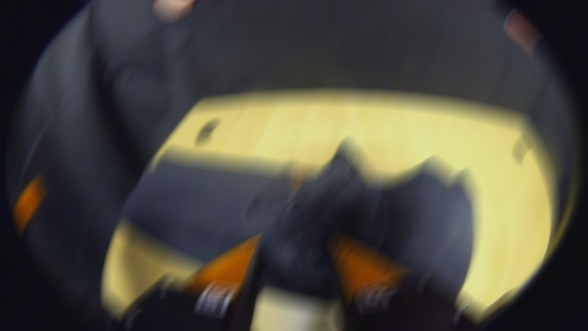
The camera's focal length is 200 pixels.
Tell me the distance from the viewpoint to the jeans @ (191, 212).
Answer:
I'd estimate 28.6 cm.
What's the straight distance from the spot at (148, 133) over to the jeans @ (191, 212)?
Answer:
Looks like 50.7 cm.
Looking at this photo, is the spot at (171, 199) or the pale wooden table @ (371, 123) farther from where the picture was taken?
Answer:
That's the pale wooden table @ (371, 123).
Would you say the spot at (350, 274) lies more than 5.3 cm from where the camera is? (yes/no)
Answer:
Yes.
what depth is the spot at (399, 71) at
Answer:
33.1 cm.
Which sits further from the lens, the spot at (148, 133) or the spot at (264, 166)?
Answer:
The spot at (148, 133) lies farther out.
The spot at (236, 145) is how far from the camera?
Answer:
40.5 cm, roughly.
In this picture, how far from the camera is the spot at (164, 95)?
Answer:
It's roughly 49.0 cm from the lens.
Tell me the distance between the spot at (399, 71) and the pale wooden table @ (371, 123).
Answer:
About 15.5 cm.
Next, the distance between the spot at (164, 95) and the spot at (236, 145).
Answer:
Just about 37.8 cm.
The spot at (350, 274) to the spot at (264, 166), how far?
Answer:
roughly 29.0 cm
